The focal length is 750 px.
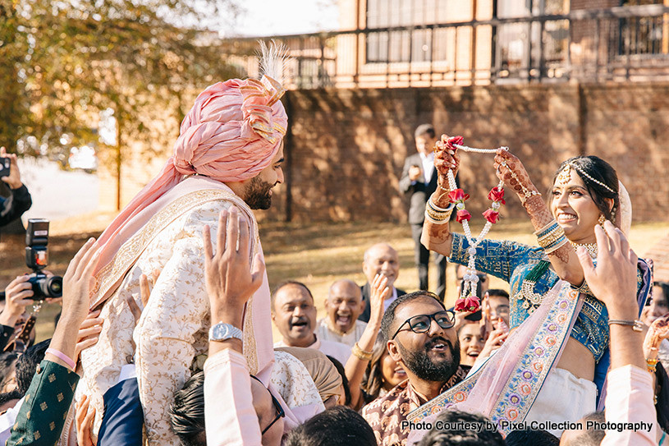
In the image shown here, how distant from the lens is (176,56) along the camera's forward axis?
13930 mm

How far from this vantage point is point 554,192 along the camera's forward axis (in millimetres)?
3293

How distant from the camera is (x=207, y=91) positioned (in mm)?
2852

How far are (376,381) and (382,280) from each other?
2.75 feet

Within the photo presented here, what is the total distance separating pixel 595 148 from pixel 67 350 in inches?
492

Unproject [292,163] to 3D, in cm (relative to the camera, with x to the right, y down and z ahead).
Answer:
(-94, -135, 1681)

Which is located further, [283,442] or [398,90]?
[398,90]

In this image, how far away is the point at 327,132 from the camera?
16250mm

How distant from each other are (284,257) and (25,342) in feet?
28.4

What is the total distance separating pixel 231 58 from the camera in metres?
15.8

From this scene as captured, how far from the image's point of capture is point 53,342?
2342mm

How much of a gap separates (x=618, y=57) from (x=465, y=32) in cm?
343

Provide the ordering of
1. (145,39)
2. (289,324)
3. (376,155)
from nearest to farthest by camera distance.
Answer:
(289,324) → (145,39) → (376,155)

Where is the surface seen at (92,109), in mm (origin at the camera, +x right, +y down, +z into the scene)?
(-4395, -2056, 13578)

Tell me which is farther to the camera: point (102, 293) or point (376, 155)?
point (376, 155)

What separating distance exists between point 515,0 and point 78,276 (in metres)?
15.4

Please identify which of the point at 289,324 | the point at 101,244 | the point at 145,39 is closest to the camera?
the point at 101,244

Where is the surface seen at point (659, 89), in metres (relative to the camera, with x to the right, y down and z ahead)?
(5.52, -2.26, 12.71)

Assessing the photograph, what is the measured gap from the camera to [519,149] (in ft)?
46.3

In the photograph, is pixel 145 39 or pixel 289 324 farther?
pixel 145 39

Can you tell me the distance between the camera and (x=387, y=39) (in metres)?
17.3

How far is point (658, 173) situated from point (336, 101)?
21.7 ft

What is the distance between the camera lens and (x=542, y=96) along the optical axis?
13766mm
